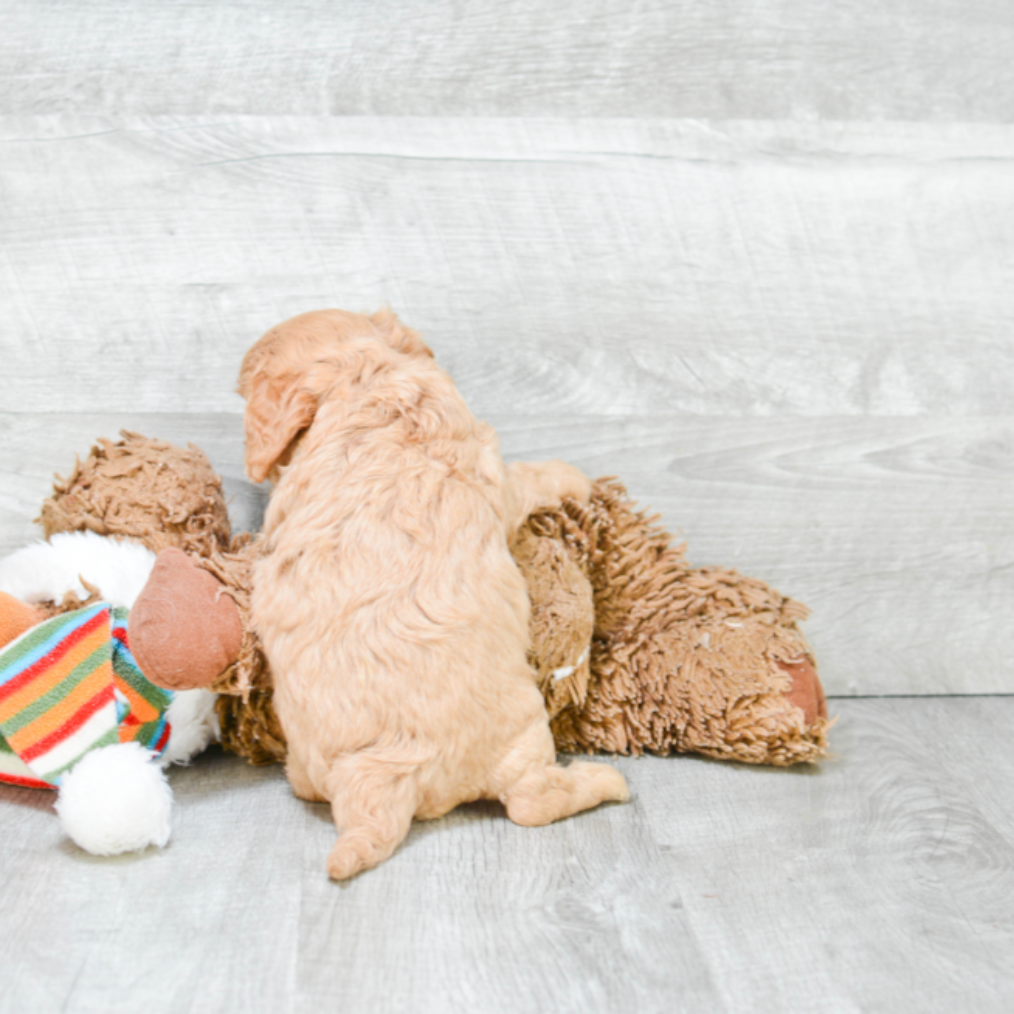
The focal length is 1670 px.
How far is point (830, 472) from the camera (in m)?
0.851
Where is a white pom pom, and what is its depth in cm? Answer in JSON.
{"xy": [117, 800], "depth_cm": 67.2}
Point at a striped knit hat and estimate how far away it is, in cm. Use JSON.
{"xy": [53, 703], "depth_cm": 69.9}
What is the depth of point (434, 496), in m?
0.682
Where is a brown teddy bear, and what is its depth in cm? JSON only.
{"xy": [586, 619], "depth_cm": 75.5}
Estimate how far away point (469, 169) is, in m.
0.808
